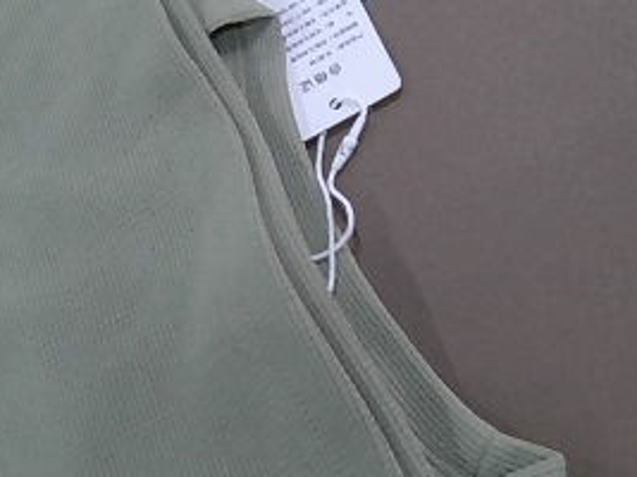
<question>Which is closer to the camera if you compare the spot at pixel 540,251 and the spot at pixel 113,53?
A: the spot at pixel 540,251 B: the spot at pixel 113,53</question>
<answer>A: the spot at pixel 540,251</answer>
<question>the depth at the spot at pixel 502,120?
A: 1330 millimeters B: 306 millimeters C: 638 millimeters D: 2773 millimeters</question>
<answer>B: 306 millimeters</answer>
<question>How much further away from here is the spot at pixel 115,113 than the spot at pixel 475,459?
A: 38 millimeters B: 18 millimeters C: 79 millimeters</question>
<answer>C: 79 millimeters</answer>
<question>The spot at pixel 607,36 is less than 380 millimeters from camera, true?
A: Yes B: No</question>
<answer>A: Yes</answer>
<question>I'd like the distance from the camera to the spot at pixel 421,306.
A: 146 millimeters B: 296 millimeters</question>
<answer>B: 296 millimeters</answer>
<question>Distance of the spot at pixel 607,36 relative to the spot at pixel 113,53?
A: 90 millimeters B: 268 millimeters C: 155 millimeters D: 52 millimeters</question>
<answer>C: 155 millimeters</answer>
